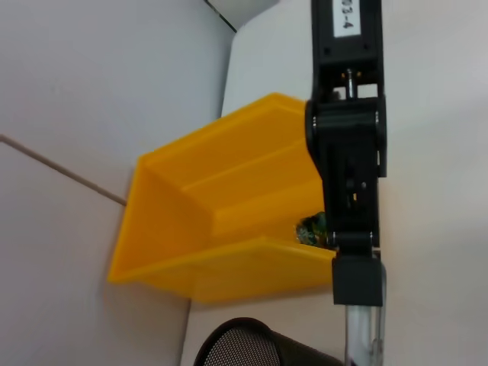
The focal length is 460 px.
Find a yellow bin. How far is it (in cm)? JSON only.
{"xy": [219, 197], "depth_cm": 52.5}
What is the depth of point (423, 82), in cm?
44.5
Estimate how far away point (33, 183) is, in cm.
41.3
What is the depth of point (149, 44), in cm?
59.2
